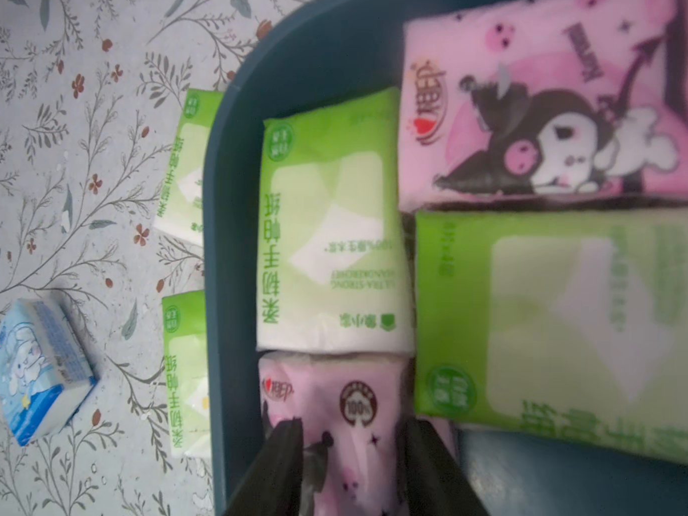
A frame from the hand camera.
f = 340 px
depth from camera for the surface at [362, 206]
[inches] ~3.8 in
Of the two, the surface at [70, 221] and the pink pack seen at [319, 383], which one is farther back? the surface at [70, 221]
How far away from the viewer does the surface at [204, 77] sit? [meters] ~0.207 m
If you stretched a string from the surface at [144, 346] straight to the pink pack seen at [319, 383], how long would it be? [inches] ~6.8 in
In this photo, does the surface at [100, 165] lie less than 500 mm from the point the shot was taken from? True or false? true
